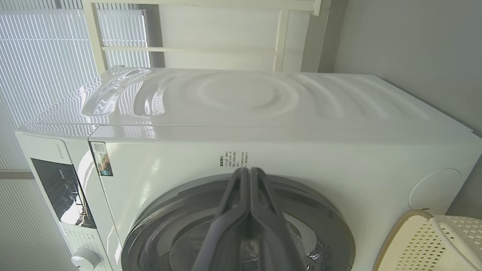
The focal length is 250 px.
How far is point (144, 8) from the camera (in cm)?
121.6
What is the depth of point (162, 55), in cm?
133.1
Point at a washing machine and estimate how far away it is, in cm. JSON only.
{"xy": [136, 148], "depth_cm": 40.0}
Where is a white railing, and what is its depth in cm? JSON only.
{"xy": [282, 3], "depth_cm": 114.1}
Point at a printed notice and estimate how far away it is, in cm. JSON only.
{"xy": [234, 158], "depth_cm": 42.0}
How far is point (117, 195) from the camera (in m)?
0.448
